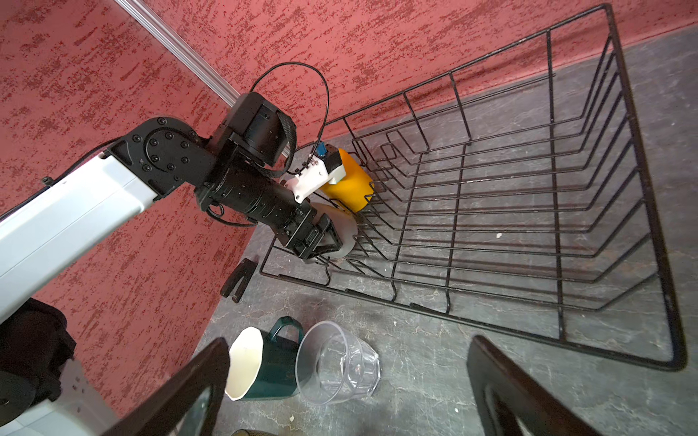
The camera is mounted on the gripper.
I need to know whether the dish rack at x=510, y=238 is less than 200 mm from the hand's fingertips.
nope
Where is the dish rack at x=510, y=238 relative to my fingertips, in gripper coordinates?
right by 213 mm, then down by 81 mm, then forward by 210 mm
